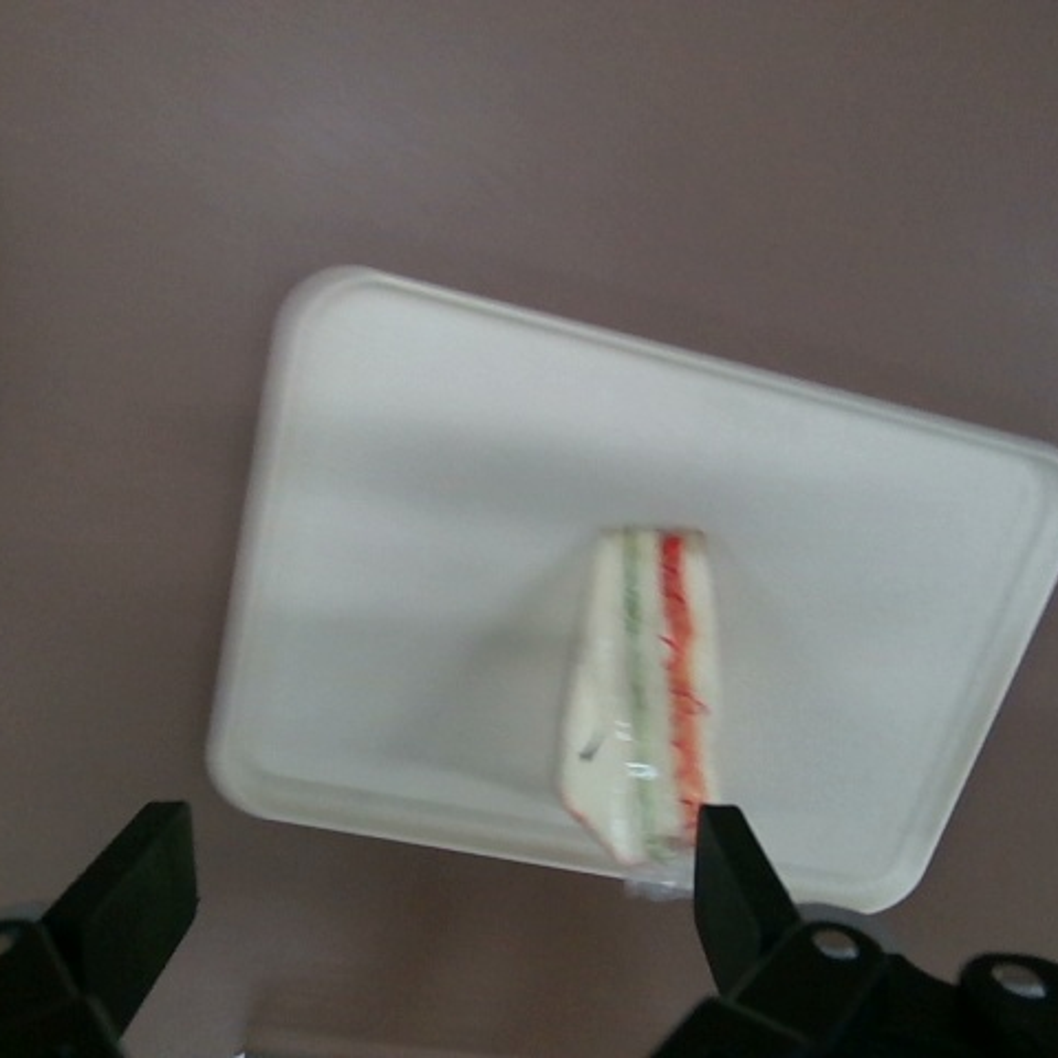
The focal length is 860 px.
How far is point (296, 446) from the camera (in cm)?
37.4
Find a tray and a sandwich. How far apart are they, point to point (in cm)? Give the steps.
Tray: pixel (422, 554), depth ≈ 39.2 cm
Sandwich: pixel (644, 684), depth ≈ 35.3 cm
Offset in the image plane ≈ 11.0 cm
Depth offset = 39.2 - 35.3 = 3.9 cm
Straight-line distance = sqrt(offset in the image plane^2 + depth offset^2) = sqrt(11.0^2 + 3.9^2) = 11.7 cm
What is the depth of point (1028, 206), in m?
0.363
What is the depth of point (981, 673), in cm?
42.7
